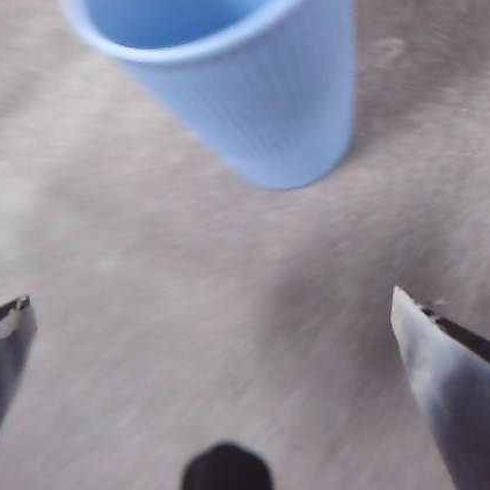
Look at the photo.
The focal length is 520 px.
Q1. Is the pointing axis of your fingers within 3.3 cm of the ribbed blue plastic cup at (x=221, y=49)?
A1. no

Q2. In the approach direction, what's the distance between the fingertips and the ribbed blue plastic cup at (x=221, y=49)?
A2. It's 15 mm.

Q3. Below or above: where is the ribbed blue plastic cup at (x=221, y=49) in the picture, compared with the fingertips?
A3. The ribbed blue plastic cup at (x=221, y=49) appears above the fingertips in the picture.

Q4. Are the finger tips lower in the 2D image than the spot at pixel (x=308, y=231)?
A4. Yes.

